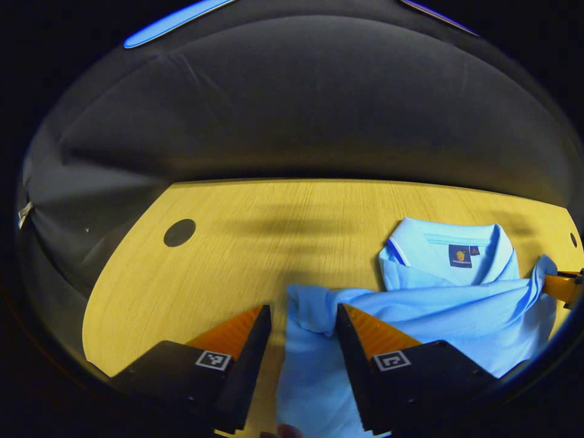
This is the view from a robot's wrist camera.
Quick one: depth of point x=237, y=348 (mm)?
About 72 mm.
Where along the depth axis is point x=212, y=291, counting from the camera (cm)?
About 16.5 cm.
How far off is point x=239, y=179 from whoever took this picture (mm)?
About 302 mm.
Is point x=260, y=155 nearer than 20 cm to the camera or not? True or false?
False.
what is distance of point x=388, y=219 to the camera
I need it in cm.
About 20.5 cm.
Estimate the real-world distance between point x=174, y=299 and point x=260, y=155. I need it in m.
About 0.224 m.
